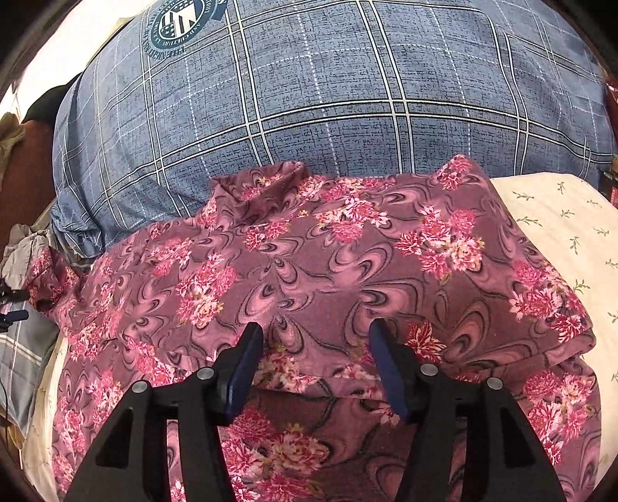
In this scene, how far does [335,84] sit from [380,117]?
56 mm

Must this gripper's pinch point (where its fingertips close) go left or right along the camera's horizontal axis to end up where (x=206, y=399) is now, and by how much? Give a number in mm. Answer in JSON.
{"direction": "left", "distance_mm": 36}

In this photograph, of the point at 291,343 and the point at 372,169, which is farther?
the point at 372,169

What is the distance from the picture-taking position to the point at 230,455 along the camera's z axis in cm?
8.0

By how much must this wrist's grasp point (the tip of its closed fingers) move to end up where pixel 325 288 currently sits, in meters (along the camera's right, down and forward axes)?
(0.008, -0.021, 0.012)

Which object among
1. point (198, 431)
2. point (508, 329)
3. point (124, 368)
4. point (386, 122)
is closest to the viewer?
point (198, 431)

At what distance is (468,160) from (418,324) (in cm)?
16.1

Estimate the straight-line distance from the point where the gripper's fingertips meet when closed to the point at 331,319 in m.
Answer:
0.013

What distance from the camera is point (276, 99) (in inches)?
7.87

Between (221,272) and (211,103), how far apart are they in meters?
0.194

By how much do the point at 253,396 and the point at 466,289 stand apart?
0.123 meters

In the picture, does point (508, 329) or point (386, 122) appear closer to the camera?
point (508, 329)

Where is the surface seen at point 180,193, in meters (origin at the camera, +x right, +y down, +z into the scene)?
(-0.169, -0.089, 0.264)

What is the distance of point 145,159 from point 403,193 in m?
0.323

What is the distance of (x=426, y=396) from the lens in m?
0.062

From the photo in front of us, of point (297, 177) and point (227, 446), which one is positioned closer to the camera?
point (227, 446)

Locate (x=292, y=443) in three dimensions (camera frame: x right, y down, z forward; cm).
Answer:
(-0.8, 8.0, 8.3)

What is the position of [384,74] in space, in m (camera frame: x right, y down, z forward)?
(0.072, -0.184, 0.169)

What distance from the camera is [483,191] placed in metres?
0.137

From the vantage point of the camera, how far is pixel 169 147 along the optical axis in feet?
0.773

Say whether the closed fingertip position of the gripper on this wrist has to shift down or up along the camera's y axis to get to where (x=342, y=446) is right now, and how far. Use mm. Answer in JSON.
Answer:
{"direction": "down", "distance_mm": 42}

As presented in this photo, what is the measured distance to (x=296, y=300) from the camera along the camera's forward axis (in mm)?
141

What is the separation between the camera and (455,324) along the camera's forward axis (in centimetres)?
9.9

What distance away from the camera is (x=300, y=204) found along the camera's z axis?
0.708 feet

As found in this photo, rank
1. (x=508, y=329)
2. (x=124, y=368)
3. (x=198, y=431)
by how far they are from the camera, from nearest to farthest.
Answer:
(x=198, y=431), (x=508, y=329), (x=124, y=368)

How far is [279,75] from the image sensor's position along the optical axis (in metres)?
0.186

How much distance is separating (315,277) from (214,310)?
0.239 feet
